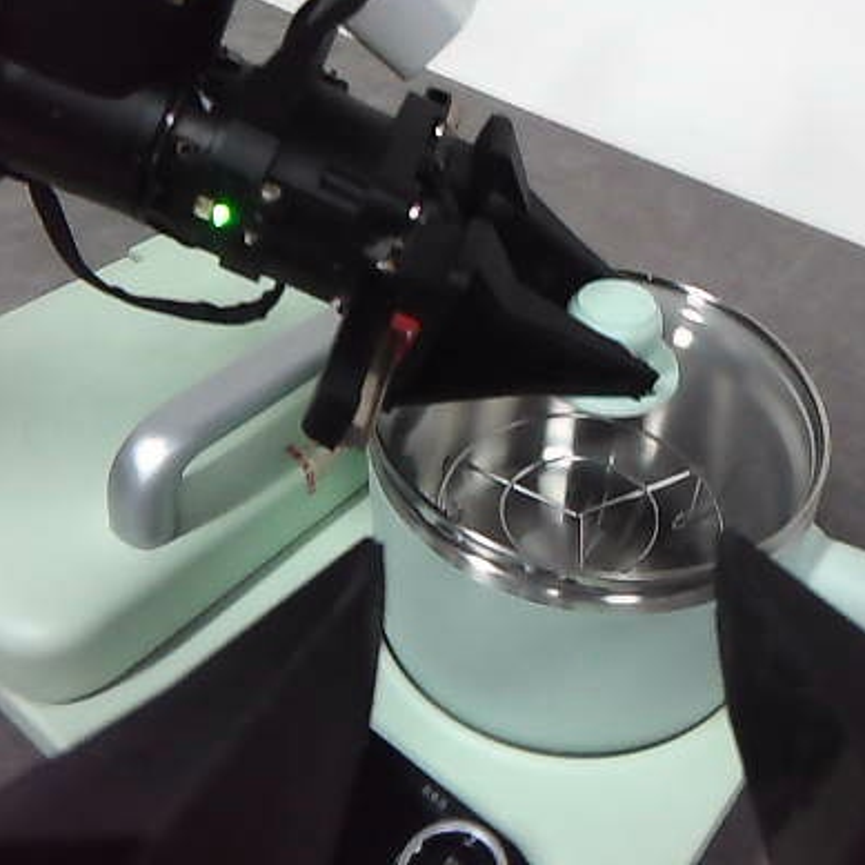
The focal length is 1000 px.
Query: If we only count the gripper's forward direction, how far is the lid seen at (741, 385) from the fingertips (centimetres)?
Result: 24.0 cm.
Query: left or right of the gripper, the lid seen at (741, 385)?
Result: Right.
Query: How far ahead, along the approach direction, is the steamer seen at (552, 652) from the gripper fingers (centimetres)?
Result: 14.6 cm.
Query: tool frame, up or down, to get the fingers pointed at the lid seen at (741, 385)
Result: Down.
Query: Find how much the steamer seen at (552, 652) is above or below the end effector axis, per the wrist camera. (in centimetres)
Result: 13.1 cm down.
